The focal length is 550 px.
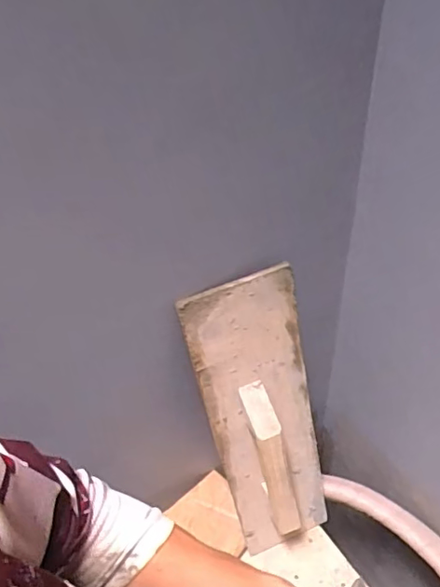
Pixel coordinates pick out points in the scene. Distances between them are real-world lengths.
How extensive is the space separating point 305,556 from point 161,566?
526 millimetres

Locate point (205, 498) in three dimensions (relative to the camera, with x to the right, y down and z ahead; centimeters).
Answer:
(-2.6, 35.6, 91.7)

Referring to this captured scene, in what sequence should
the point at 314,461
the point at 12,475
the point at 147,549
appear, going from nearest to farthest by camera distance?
the point at 12,475 → the point at 147,549 → the point at 314,461

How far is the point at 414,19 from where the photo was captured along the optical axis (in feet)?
1.71

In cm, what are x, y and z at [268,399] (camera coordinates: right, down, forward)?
(6.5, 14.3, 72.6)

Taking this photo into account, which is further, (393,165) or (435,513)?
(435,513)

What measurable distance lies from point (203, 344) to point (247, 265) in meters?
0.11

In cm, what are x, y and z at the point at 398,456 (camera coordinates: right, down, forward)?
(30.4, 27.5, 88.5)

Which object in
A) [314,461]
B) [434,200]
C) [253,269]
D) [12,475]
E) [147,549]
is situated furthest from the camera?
[314,461]

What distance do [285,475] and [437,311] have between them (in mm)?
310

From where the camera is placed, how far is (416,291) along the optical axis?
2.408ft

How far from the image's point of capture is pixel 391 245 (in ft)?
2.34

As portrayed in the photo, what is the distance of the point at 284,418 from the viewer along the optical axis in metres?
0.79

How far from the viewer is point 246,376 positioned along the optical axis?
0.73 metres

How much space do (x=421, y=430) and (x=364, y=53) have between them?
1.799 feet

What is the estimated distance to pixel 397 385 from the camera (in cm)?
84.8

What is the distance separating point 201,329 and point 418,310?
0.30 meters

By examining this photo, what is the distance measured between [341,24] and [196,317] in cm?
32.1

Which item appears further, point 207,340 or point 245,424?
point 245,424

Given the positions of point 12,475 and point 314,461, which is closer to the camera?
point 12,475

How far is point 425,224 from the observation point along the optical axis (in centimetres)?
65.5

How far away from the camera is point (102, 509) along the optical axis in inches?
17.90

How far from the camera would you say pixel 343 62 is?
574 mm
